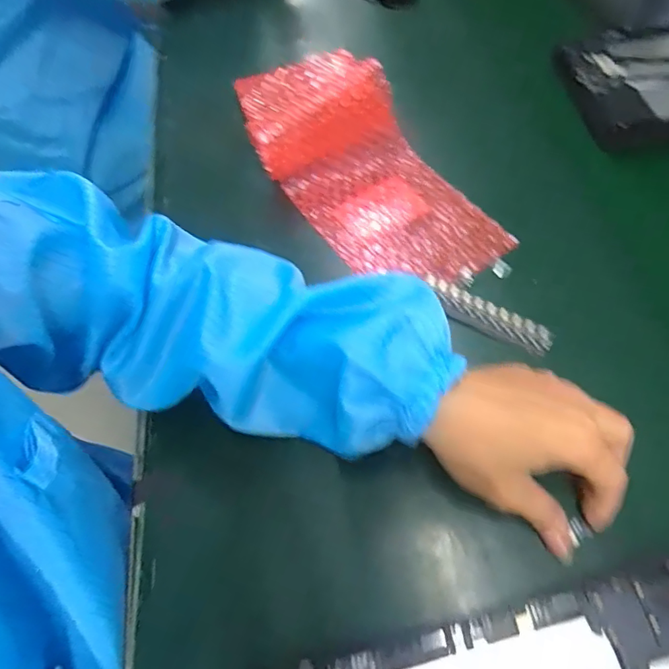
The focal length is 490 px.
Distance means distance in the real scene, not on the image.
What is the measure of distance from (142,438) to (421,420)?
0.198 m

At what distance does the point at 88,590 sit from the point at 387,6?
25.41 inches

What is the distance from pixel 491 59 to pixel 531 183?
159 mm

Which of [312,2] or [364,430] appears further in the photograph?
[312,2]

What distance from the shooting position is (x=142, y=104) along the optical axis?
0.714 m

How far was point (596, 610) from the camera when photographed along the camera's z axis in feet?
0.771

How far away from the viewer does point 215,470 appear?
0.332m

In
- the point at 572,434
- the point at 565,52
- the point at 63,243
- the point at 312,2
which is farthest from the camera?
the point at 312,2

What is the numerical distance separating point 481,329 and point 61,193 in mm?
286

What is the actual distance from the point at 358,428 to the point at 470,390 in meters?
0.062

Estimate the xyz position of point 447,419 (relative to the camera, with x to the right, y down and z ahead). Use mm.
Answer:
(58, 43, 247)

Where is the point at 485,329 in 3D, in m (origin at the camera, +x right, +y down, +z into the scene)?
(0.110, -0.003, 0.345)

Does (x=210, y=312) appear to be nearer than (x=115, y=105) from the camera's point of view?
Yes

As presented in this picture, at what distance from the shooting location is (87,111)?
728mm

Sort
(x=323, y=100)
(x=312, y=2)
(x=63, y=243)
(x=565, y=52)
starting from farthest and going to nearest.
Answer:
(x=312, y=2) → (x=565, y=52) → (x=323, y=100) → (x=63, y=243)

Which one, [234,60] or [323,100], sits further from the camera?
[234,60]

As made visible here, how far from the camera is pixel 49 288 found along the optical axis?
0.270m

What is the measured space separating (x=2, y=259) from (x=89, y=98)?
1.979 feet

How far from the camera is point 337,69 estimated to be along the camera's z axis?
0.405 meters

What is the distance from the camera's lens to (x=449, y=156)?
580mm

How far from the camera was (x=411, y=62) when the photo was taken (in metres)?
0.579

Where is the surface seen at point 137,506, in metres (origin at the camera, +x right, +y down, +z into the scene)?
(-0.121, 0.107, 0.321)

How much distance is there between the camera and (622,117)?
1.387 ft
